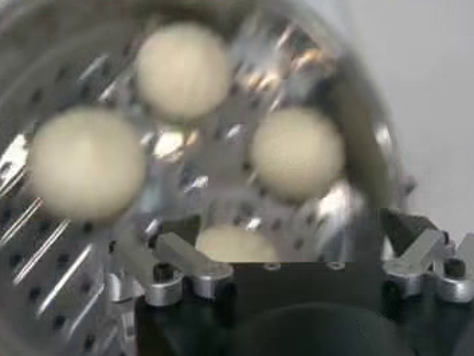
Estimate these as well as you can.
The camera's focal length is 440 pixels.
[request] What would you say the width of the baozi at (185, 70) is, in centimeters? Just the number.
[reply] 7.3
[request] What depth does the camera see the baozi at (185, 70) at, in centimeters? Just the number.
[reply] 32.6
